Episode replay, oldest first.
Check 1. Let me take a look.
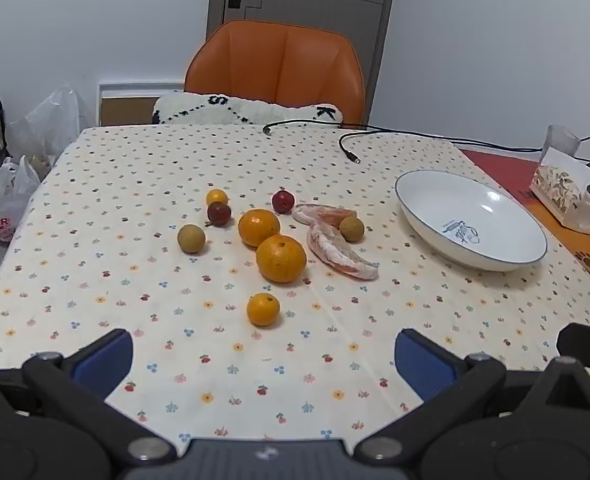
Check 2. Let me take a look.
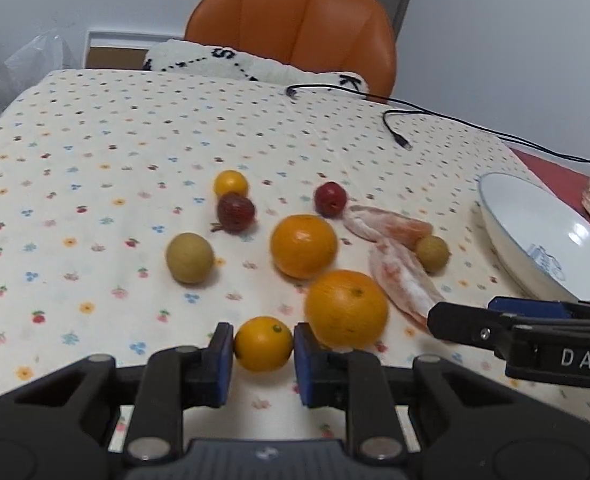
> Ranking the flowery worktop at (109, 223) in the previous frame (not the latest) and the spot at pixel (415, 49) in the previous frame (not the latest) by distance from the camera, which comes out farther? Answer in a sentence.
It would be the spot at pixel (415, 49) in the previous frame (not the latest).
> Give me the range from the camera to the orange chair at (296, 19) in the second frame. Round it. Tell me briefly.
Estimated at 83 cm.
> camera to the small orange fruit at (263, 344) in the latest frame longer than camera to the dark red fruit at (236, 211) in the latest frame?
no
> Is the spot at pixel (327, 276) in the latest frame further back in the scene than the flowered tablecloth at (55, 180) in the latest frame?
no
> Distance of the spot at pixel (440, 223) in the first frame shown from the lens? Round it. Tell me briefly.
Somewhere near 48 cm.
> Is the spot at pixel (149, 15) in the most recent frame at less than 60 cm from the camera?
no
